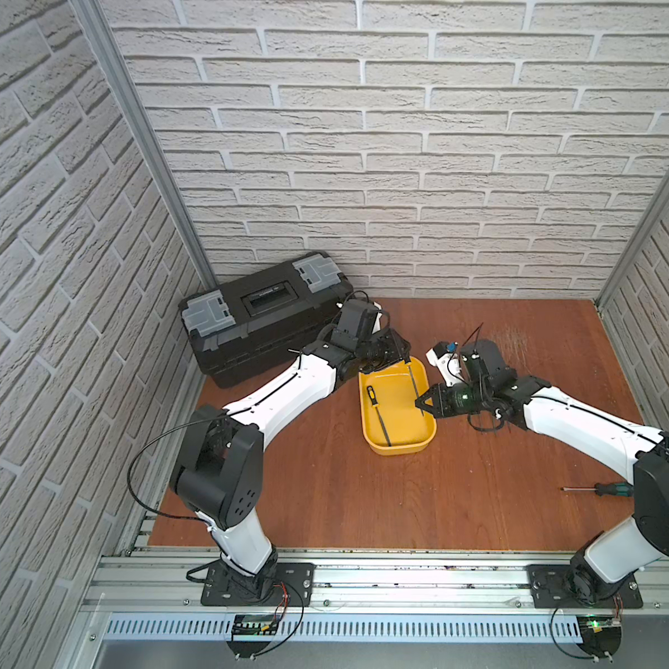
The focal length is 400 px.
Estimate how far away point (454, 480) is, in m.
0.890
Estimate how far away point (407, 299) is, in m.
1.240
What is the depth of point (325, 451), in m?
0.932
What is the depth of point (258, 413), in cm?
50.5
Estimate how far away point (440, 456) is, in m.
0.922
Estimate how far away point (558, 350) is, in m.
1.115
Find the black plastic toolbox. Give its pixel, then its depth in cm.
(254, 328), 94.1 cm
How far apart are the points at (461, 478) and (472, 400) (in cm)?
25.4
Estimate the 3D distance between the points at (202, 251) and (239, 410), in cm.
77.5
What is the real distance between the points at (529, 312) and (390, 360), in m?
0.606
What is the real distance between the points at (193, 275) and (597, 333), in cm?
116.3
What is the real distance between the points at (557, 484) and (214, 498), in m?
0.719
